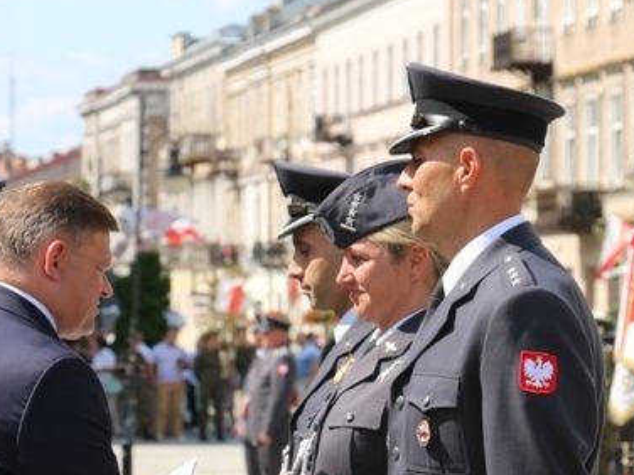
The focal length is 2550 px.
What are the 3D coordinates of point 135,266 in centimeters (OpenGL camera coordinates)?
(-307, -50, -4309)

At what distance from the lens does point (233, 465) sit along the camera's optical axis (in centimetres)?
3630

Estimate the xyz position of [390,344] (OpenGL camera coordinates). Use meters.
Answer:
(0.19, -0.28, -6.72)

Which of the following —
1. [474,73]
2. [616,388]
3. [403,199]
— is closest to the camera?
[403,199]

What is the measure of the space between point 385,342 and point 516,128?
1.12 m

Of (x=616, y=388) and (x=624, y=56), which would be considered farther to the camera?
(x=624, y=56)

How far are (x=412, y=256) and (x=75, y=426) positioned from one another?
4.66 feet

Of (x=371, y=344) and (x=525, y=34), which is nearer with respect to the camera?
(x=371, y=344)

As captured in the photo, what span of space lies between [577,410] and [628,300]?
1133cm

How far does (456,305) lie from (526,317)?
336mm

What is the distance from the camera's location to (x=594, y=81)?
59.0 metres

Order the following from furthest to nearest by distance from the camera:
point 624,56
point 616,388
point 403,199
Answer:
point 624,56 → point 616,388 → point 403,199

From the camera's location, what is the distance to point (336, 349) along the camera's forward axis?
7643 millimetres

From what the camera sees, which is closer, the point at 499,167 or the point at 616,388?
the point at 499,167

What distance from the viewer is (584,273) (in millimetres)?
58921

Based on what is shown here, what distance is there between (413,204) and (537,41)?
5760 centimetres

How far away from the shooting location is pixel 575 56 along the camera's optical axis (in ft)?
199

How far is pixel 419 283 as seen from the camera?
6859mm

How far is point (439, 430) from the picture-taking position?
5.61 m

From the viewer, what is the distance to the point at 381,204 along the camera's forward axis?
22.7 feet

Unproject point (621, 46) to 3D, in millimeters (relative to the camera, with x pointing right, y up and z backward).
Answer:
(6771, 4258, -56793)

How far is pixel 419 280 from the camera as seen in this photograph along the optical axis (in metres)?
6.86

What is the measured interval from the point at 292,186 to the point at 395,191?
1342 mm
